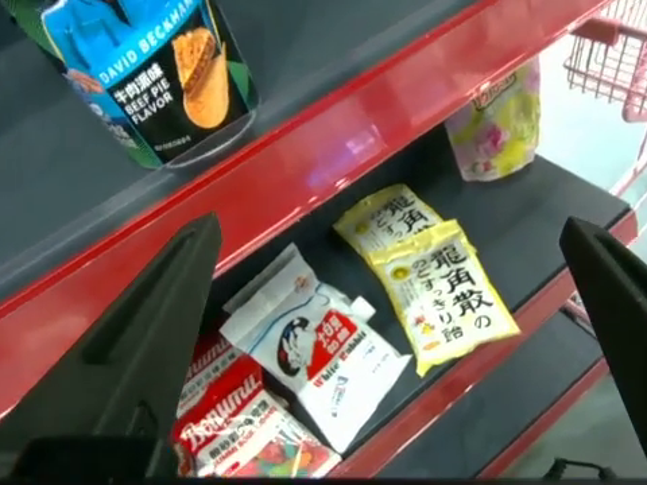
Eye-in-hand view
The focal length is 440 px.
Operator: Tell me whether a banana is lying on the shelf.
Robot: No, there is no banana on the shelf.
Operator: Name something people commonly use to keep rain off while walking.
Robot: An umbrella
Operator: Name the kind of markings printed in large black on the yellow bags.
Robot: Japanese characters
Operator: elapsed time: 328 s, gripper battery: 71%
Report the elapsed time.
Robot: 328 s
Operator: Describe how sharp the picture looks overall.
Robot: It is a little soft and grainy, though the larger print on the packages is still readable.
Operator: From where this photo was taken, how far away is the white candy bag at pixel (321, 357)? Answer in cm. Format: JSON
Robot: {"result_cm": 54.9}
Operator: So how far away from us is the surface at (463, 243) in this picture? Answer in cm. Format: JSON
Robot: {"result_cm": 60.8}
